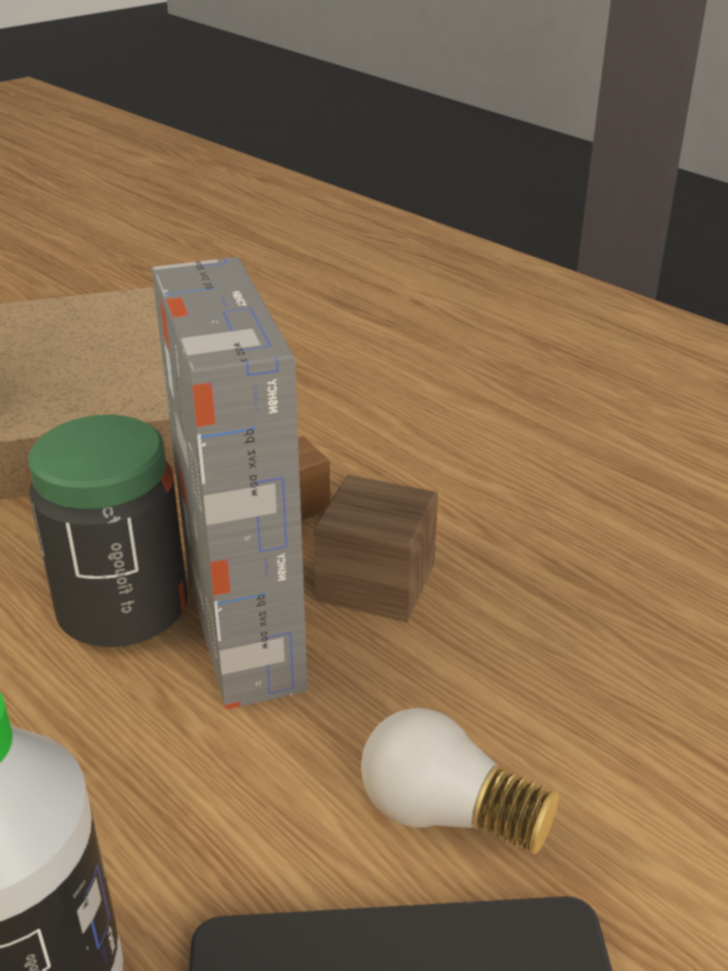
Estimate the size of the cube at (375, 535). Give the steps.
Actual size ≈ 6.7 cm
Edge pixels: (361, 611), (386, 481)
Size in pixels = √((386 − 361)² + (611 − 481)²) = 132 px
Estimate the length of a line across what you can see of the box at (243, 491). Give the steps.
Actual size ≈ 19.8 cm
Edge pixels: (216, 260), (268, 699)
Size in pixels = √((268 − 216)² + (699 − 260)²) = 442 px
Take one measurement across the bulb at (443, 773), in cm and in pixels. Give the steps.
Actual size ≈ 7.7 cm
Edge pixels: (362, 755), (557, 798)
Size in pixels = √((557 − 362)² + (798 − 755)²) = 200 px
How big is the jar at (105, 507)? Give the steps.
Actual size ≈ 11.1 cm
Edge pixels: (86, 416), (135, 644)
Size in pixels = √((135 − 86)² + (644 − 416)²) = 233 px
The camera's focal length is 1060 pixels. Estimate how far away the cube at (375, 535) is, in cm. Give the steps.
Depth = focal length × actual size / size in pixels = 1060 × 6.7 / 132 = 53.8 cm
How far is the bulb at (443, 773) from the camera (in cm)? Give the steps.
Depth = focal length × actual size / size in pixels = 1060 × 7.7 / 200 = 40.8 cm
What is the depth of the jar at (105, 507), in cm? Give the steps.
Depth = focal length × actual size / size in pixels = 1060 × 11.1 / 233 = 50.5 cm
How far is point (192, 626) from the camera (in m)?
0.53
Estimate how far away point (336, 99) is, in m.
3.93
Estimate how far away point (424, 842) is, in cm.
42.5
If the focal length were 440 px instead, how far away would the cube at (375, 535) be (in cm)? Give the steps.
Depth = focal length × actual size / size in pixels = 440 × 6.7 / 132 = 22.3 cm
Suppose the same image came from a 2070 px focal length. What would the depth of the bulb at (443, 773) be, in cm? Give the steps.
Depth = focal length × actual size / size in pixels = 2070 × 7.7 / 200 = 79.7 cm
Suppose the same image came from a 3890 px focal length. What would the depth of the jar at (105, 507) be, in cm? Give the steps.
Depth = focal length × actual size / size in pixels = 3890 × 11.1 / 233 = 185.3 cm
